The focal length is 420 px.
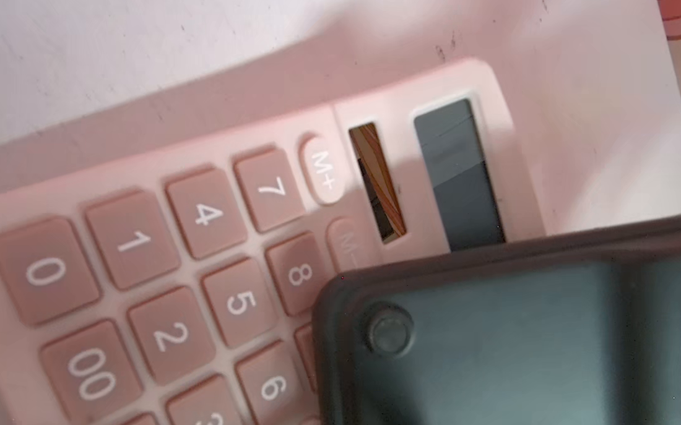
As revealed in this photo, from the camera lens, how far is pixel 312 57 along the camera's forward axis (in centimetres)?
14.5

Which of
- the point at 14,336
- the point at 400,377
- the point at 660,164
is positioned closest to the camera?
the point at 14,336

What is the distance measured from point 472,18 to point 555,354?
0.156 meters

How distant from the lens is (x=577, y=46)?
0.282 metres

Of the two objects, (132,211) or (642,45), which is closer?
(132,211)

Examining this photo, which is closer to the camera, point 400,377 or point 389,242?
point 400,377

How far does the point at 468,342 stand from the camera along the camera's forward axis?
10.3 centimetres

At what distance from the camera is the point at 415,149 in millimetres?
132

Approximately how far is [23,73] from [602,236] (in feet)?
0.487

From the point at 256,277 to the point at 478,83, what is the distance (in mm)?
93

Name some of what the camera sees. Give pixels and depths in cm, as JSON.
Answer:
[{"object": "pink calculator", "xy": [148, 314], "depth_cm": 8.8}]

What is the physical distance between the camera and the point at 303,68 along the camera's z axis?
5.62 inches

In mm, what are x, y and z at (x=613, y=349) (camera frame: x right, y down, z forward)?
(70, 33, 106)

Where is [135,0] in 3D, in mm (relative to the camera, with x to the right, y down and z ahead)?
(-53, -51, 111)

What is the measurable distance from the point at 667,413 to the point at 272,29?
149 mm

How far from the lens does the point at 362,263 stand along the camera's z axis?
0.389ft

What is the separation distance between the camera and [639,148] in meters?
0.331

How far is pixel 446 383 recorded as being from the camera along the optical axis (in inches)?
4.00
